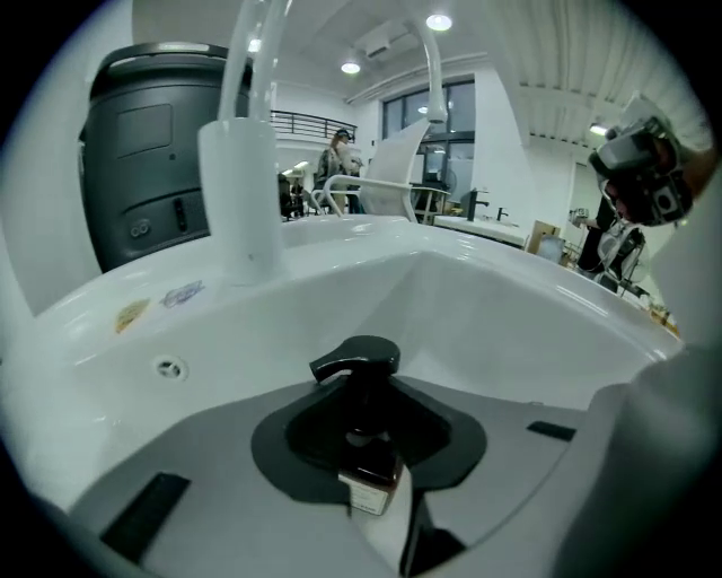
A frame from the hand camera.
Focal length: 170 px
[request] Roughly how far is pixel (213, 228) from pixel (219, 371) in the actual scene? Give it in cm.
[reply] 10.0 centimetres
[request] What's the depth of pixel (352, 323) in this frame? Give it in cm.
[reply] 16.5 centimetres
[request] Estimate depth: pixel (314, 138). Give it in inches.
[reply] 184.3 inches
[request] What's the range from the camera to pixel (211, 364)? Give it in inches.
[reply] 3.5 inches
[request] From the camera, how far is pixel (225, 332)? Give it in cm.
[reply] 9.4 centimetres
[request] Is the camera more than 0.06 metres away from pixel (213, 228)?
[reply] yes
